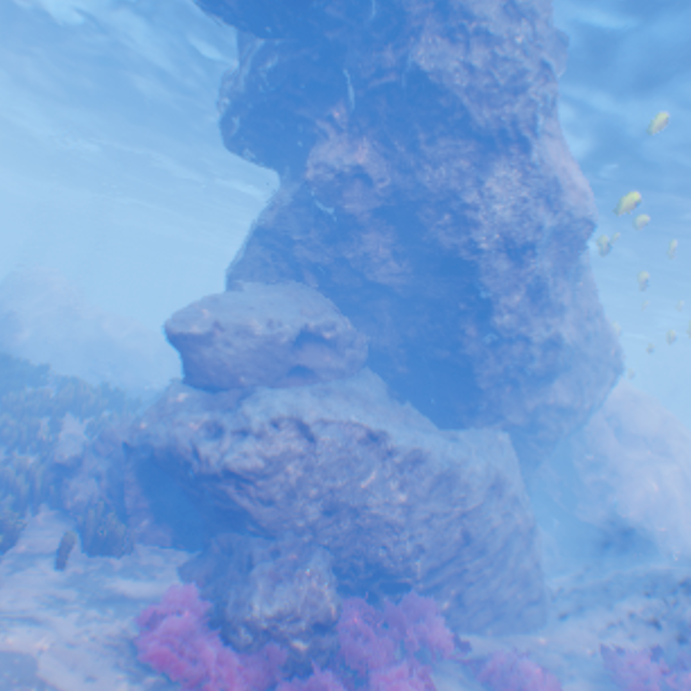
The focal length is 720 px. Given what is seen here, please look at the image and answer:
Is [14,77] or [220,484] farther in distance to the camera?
[14,77]

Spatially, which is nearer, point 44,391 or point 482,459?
point 482,459

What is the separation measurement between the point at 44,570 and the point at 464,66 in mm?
10801

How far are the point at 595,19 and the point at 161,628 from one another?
1400 centimetres

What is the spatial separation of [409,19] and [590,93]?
24.8 ft

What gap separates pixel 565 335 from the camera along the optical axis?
16.1 m

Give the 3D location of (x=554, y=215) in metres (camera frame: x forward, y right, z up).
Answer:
(14.27, 4.24, 2.69)

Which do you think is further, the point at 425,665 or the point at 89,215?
the point at 89,215

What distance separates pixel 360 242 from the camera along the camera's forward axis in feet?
48.0

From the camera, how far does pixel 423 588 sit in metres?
13.1

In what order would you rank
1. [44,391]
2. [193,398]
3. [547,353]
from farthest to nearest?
1. [44,391]
2. [547,353]
3. [193,398]

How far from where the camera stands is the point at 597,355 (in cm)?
1890

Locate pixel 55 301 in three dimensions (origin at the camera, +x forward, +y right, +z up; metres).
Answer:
(34.10, -13.45, 2.27)

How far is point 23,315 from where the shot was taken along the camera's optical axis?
33.8 m

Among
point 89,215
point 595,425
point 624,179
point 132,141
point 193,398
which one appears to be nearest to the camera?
point 193,398

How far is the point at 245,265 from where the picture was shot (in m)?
16.2

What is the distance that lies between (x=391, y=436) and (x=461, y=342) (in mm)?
3110

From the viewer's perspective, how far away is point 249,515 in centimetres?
1184

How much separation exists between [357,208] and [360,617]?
725cm

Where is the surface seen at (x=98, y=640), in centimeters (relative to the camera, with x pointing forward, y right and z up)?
(987, -311, -363)

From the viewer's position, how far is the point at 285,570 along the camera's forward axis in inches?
425

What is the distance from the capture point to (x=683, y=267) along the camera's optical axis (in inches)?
1235

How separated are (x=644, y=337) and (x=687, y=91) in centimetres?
3707
